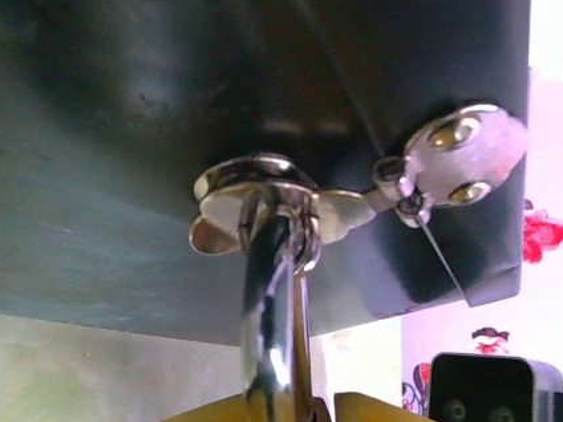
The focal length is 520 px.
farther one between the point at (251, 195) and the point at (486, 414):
The point at (486, 414).
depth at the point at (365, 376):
44.4 cm.
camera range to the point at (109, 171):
7.4 cm.
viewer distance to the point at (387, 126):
6.7 cm.
